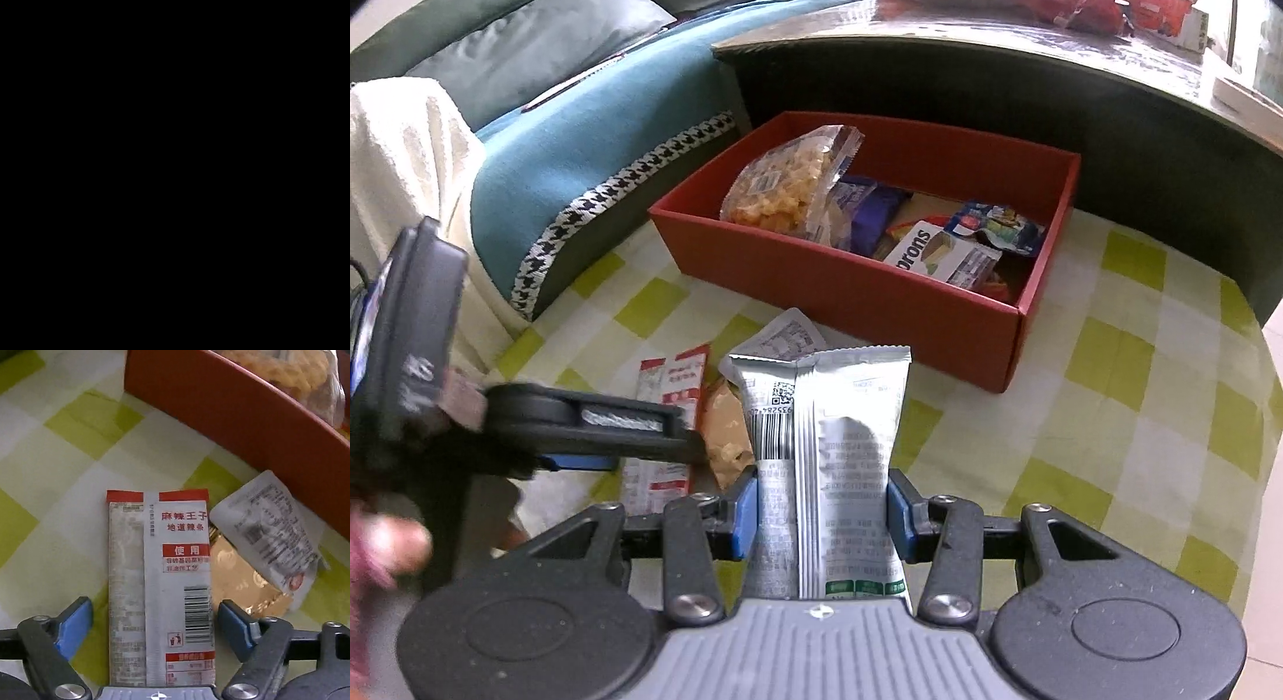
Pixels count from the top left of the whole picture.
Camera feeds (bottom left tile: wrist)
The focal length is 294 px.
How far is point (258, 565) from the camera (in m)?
0.180
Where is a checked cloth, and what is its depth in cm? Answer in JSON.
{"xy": [2, 492], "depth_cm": 17.1}
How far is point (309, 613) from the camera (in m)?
0.183
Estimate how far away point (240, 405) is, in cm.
17.5
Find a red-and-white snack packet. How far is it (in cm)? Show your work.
Location: (161, 586)
Endpoints: (109, 589), (210, 587)
Size in the image = √((210 - 109)² + (589 - 587)²) = 101 px
Real size ≈ 5.3 cm
Depth = focal length × real size / size in the image = 294 × 5.3 / 101 = 15.4 cm
